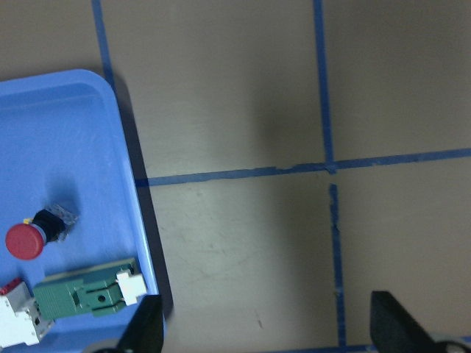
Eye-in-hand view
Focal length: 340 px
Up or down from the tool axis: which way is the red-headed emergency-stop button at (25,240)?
down
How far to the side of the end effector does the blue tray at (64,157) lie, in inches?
left by 8.6 inches
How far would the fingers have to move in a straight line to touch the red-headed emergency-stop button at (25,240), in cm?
29.4 centimeters
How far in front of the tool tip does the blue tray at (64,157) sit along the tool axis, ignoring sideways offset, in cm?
24.8 centimeters
